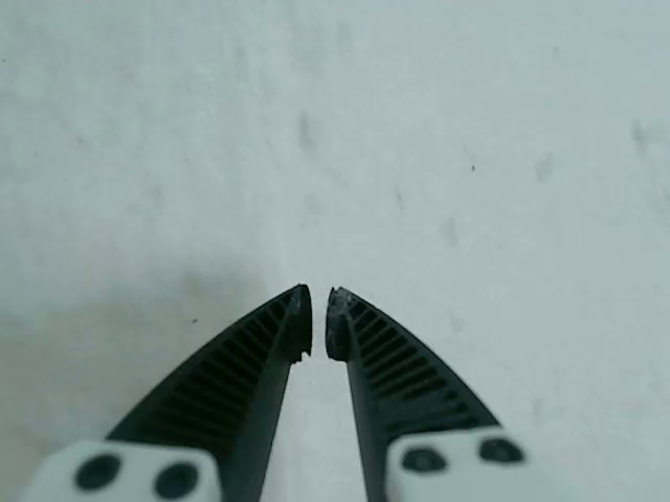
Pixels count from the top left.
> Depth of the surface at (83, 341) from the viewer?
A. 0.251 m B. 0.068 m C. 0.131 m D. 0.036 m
C
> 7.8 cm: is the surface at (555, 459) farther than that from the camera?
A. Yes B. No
A
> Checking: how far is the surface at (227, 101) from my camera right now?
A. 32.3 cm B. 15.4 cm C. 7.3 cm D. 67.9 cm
B
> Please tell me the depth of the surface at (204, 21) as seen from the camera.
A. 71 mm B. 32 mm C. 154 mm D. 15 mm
C
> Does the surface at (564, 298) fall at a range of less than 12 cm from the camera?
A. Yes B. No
B
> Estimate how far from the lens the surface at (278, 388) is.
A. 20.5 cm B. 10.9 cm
B
